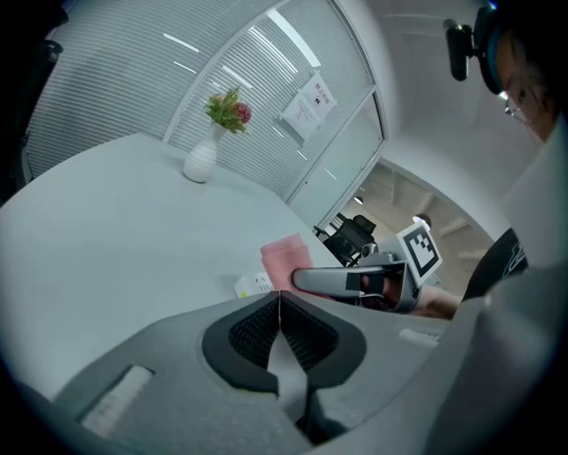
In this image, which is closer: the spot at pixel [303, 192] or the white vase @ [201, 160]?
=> the white vase @ [201, 160]
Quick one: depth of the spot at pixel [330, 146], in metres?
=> around 1.178 metres
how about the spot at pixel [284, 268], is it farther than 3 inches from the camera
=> yes
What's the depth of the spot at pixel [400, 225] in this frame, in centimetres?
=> around 359.6 centimetres
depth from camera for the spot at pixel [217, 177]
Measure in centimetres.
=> around 57.0 centimetres
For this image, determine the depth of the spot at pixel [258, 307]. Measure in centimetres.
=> around 7.7 centimetres
